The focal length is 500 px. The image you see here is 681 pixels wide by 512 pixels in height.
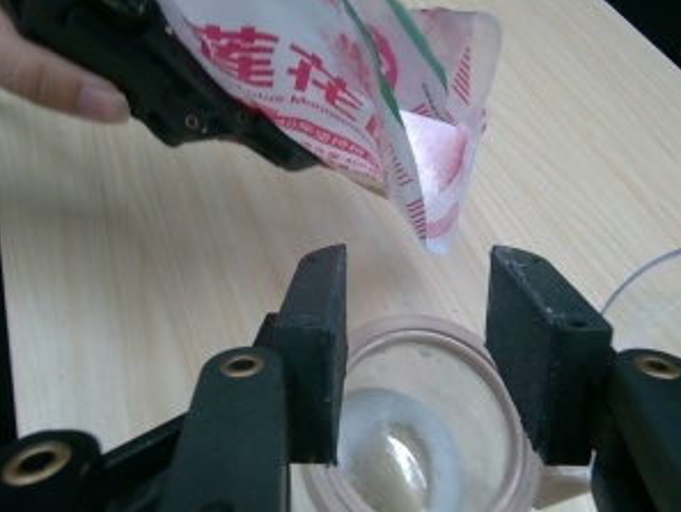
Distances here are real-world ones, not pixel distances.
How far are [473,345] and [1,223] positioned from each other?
0.861 ft

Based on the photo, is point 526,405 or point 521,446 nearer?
point 526,405

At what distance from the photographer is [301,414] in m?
0.076

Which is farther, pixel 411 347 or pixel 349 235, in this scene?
pixel 349 235

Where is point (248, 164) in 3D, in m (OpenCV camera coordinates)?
(-0.060, -0.060, 0.333)

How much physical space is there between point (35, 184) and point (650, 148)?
45.5 cm

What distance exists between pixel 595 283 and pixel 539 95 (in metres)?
0.191

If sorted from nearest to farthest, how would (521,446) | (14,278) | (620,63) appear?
1. (521,446)
2. (14,278)
3. (620,63)

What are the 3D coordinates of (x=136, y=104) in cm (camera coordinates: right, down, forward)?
(-7.4, -5.5, 18.6)

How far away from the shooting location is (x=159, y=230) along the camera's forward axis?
29.6 cm

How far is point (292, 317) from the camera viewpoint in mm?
77

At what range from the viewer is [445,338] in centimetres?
17.7

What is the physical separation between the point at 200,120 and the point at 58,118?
199 mm

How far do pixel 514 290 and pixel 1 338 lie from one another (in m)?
0.338

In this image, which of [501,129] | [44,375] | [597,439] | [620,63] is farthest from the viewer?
[620,63]

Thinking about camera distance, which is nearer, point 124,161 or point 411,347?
point 411,347

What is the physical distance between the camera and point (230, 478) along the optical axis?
0.169ft

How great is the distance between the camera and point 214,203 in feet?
1.023

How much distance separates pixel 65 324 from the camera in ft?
0.848

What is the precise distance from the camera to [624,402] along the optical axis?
0.207 feet

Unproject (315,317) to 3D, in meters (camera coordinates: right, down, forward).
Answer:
(-0.004, 0.009, 0.077)

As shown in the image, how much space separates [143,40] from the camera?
176mm

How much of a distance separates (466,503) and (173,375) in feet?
0.510
